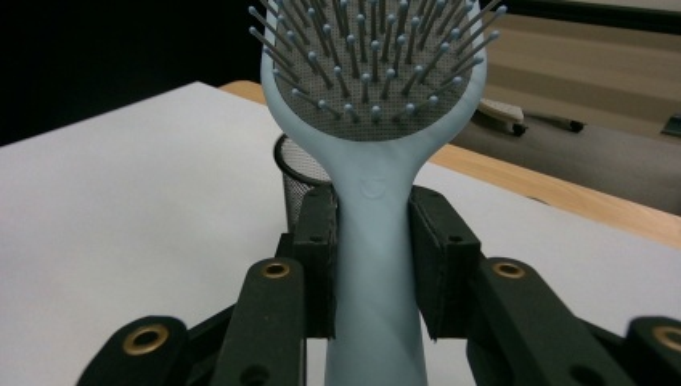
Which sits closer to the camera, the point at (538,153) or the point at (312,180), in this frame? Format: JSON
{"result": "point at (312,180)"}
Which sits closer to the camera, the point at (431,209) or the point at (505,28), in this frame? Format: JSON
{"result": "point at (431,209)"}
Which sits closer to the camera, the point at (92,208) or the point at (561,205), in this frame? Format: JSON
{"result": "point at (92,208)"}
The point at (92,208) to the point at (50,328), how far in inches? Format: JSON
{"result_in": 5.3}
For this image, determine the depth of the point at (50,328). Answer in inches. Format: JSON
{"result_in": 9.3}
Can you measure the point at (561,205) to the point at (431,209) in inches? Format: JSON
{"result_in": 15.3}
